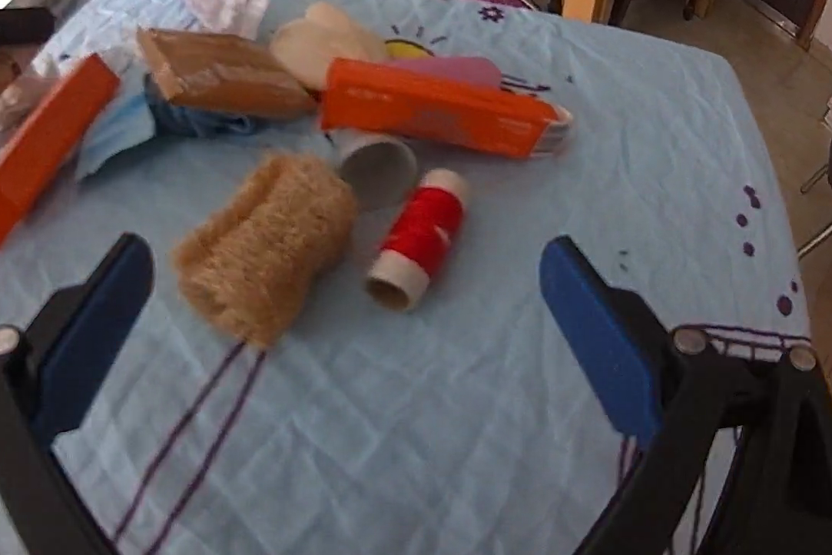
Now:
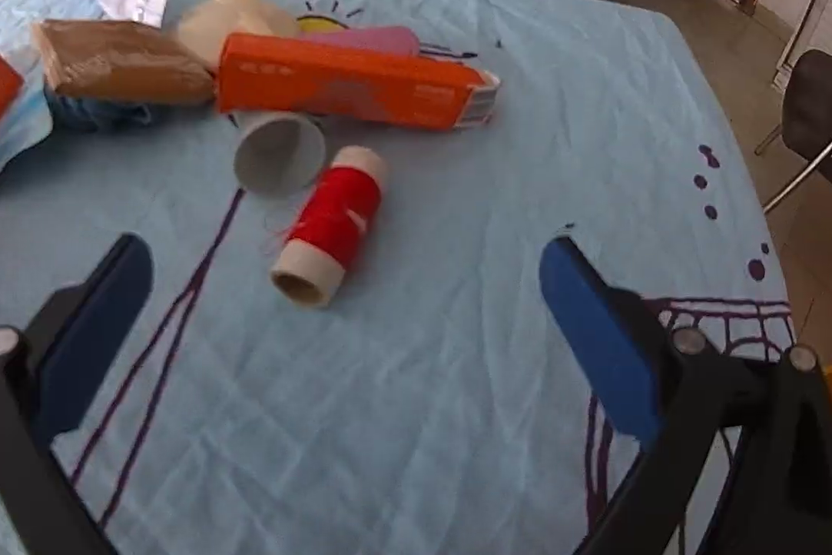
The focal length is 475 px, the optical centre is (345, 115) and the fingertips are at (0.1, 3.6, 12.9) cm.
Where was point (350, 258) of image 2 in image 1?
[435, 270]
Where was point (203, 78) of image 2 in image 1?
[300, 94]
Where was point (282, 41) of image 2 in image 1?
[381, 69]
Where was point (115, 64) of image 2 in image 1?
[222, 77]
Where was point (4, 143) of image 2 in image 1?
[101, 141]
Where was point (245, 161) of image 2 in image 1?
[345, 177]
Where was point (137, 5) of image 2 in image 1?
[231, 17]
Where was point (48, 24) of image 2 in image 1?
[155, 34]
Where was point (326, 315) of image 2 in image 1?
[411, 319]
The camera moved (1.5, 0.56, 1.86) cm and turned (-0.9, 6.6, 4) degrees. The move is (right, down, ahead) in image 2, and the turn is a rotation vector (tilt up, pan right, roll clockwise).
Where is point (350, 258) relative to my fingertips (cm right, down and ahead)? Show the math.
Match in image 1: (435, 270)
Lens distortion: too large to triangulate
Depth by eye ≈ 14.1 cm
Right of the camera ≈ 0.2 cm
Down from the camera ≈ 4.4 cm
From the fingertips = (right, down, depth) - fingertips = (0.2, 4.4, 14.1) - (0.1, 3.6, 12.9) = (0.1, 0.8, 1.2) cm
Is that point where the fingertips would close? maybe
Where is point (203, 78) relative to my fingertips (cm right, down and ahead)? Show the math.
Match in image 1: (300, 94)
Lens distortion: too large to triangulate
Depth by eye ≈ 20.3 cm
Right of the camera ≈ -6.3 cm
Down from the camera ≈ -1.6 cm
From the fingertips = (right, down, depth) - fingertips = (-6.3, -1.6, 20.3) - (0.1, 3.6, 12.9) = (-6.4, -5.2, 7.4) cm
Is that point where the fingertips would close? no
